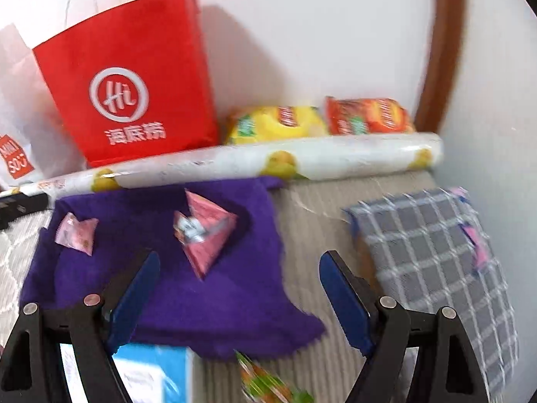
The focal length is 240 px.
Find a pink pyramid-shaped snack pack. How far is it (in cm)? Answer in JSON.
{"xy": [206, 235], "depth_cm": 23.7}
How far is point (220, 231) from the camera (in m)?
0.246
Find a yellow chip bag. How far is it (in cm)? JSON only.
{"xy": [273, 123], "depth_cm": 35.9}
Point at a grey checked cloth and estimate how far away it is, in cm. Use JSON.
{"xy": [435, 254], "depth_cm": 20.2}
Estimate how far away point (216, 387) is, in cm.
16.8
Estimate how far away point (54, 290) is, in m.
0.231
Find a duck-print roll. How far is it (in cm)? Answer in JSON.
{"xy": [273, 162], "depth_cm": 29.3}
